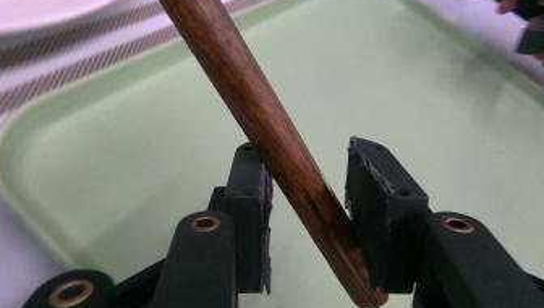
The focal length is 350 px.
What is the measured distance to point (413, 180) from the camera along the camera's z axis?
7.8 centimetres

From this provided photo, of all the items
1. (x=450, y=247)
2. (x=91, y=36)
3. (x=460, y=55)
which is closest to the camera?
(x=450, y=247)

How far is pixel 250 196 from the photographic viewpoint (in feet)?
0.24

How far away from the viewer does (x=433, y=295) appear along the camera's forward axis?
0.07m

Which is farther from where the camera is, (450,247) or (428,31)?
(428,31)

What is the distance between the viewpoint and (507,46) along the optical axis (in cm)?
40.9

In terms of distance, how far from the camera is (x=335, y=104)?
23.2 cm

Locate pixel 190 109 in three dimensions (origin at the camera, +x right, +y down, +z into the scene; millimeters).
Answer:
(-43, -24, 187)

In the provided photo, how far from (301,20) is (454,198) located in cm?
17.1

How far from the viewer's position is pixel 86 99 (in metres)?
0.17

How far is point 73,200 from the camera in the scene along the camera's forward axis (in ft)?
0.46

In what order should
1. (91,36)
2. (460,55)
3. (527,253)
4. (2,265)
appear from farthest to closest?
(460,55)
(527,253)
(91,36)
(2,265)

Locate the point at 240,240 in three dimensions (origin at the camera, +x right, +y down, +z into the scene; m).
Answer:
(-0.007, 0.019, 0.076)

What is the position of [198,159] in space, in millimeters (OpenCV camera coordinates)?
(-36, 3, 172)

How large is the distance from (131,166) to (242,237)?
10.0 cm

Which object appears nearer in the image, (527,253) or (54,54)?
(54,54)

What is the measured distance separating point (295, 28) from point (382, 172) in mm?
209

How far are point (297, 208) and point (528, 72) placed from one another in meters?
0.42

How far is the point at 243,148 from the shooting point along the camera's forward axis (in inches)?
3.93

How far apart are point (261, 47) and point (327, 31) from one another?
0.236 feet

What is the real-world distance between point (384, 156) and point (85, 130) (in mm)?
133

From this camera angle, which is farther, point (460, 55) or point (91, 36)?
point (460, 55)

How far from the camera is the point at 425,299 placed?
7.3 centimetres
